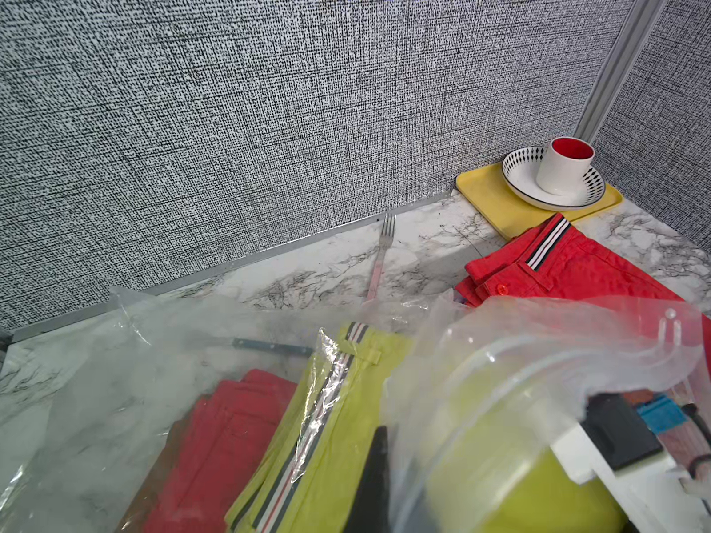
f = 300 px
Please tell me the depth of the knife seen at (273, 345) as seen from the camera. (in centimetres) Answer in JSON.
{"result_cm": 42.5}

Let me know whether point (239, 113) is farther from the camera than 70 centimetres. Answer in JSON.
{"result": false}

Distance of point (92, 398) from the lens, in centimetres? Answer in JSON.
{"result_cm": 40.5}

